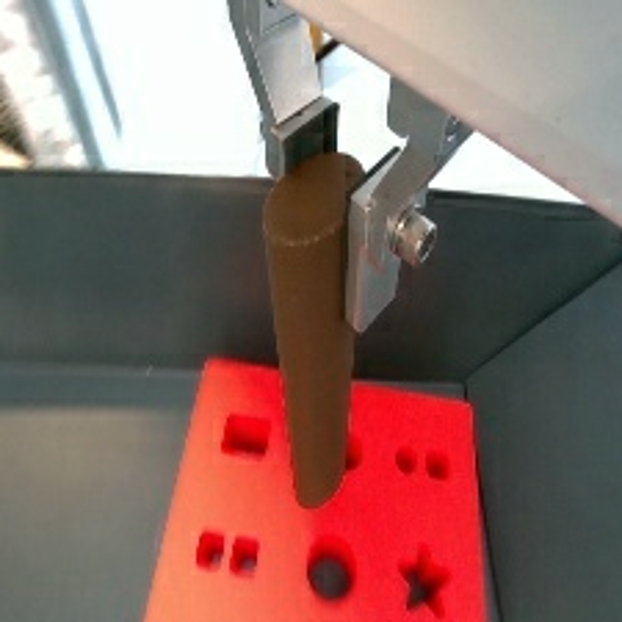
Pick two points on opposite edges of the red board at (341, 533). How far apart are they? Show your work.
True size ≈ 22.9 cm
Opposite edges: (167, 533), (479, 533)
Size in the image = 479 - 167 = 312 px
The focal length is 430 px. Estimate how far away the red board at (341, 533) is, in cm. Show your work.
Distance = focal length · true size / size in the image = 430 · 22.9 / 312 = 31.6 cm
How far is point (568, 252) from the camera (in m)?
0.35
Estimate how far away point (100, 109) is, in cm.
38.1
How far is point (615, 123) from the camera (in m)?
0.06
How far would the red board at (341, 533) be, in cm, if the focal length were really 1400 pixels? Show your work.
Distance = focal length · true size / size in the image = 1400 · 22.9 / 312 = 102.8 cm
